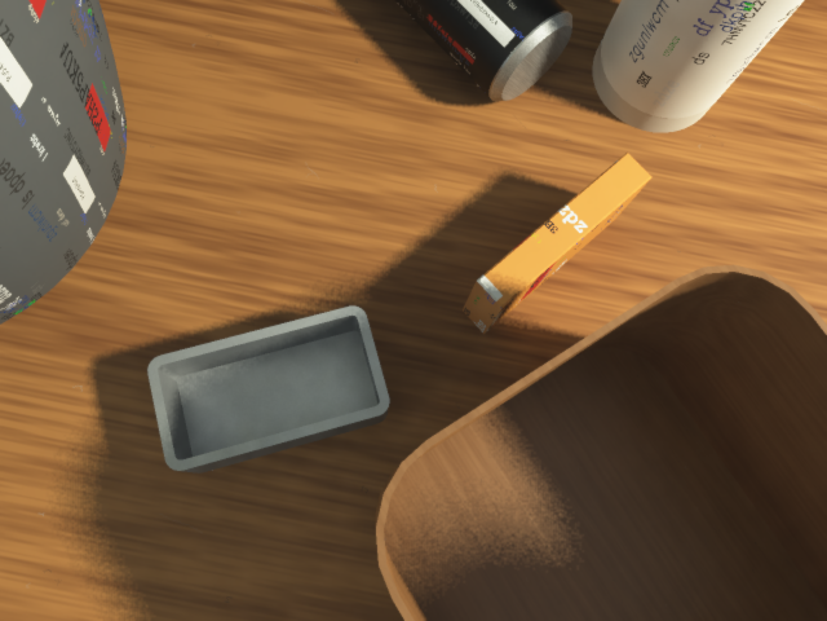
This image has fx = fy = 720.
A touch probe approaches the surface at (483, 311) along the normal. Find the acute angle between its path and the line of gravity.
90°
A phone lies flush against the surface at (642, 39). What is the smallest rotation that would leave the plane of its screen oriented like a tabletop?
90°
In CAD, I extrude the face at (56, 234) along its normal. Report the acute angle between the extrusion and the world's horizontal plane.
11°
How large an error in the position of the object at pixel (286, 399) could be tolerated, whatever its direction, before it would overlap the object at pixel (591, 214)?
5 centimetres
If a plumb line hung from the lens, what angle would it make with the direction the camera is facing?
15°
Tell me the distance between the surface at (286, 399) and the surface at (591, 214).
16 centimetres
